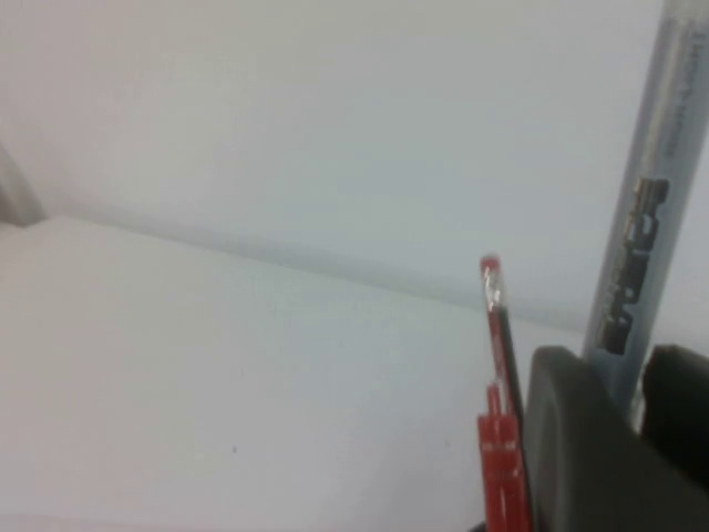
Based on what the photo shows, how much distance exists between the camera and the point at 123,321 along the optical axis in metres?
0.61

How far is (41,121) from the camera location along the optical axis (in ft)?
2.49

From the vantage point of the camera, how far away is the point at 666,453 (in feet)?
0.34

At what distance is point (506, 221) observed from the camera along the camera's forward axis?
49.1 centimetres

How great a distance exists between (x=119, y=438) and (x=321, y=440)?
139 mm

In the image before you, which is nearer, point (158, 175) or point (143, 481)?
point (143, 481)

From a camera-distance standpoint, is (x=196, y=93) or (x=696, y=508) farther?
(x=196, y=93)

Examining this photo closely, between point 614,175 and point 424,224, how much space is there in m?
0.15

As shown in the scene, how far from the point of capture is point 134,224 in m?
0.77

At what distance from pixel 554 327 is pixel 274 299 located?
252 mm

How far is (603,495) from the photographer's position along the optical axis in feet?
0.23

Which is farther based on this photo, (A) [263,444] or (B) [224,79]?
(B) [224,79]

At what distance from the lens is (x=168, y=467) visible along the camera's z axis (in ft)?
1.38

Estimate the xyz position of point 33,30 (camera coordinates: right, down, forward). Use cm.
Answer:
(-31.6, -24.7, 68.4)

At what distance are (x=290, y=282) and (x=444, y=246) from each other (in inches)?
7.06

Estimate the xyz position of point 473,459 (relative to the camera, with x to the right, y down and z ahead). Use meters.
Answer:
(0.075, 0.109, 0.395)

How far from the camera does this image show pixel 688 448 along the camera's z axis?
10.1 cm

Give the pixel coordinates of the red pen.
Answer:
(501, 389)
